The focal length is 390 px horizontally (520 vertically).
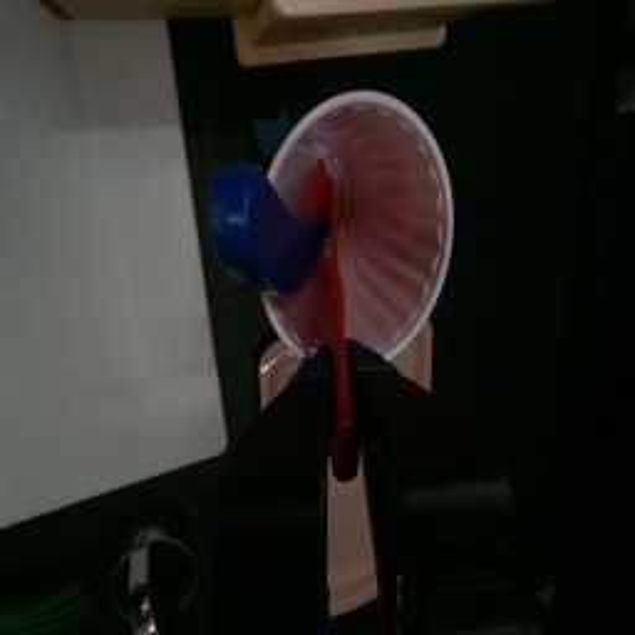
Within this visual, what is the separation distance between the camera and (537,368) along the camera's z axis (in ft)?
1.307

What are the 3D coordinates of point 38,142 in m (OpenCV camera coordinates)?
(-0.160, -0.075, 0.218)

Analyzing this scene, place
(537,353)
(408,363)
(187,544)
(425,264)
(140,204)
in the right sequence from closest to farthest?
(425,264), (140,204), (187,544), (408,363), (537,353)

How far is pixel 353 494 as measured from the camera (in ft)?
1.165

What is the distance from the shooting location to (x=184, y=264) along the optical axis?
260 mm

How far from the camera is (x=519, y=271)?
359mm

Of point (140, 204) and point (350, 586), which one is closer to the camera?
point (140, 204)

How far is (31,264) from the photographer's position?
232 mm

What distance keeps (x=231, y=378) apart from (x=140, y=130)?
5.48 inches

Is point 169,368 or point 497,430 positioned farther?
point 497,430

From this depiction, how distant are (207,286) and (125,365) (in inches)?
2.70

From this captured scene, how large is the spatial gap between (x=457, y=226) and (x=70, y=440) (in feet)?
1.039

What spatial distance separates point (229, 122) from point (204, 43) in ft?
0.119

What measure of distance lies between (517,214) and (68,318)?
356mm

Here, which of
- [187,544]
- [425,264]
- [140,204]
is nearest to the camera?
[425,264]

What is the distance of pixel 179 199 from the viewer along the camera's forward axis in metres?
0.250

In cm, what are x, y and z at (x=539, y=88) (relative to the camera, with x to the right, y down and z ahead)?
(18.1, -14.3, 31.8)

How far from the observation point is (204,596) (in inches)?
13.11

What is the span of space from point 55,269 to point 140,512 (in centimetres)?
14.6

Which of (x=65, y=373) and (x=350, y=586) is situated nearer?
(x=65, y=373)

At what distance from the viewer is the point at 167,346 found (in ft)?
0.885

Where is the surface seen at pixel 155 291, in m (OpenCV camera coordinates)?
(-0.110, -0.013, 0.258)

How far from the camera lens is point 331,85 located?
0.863ft
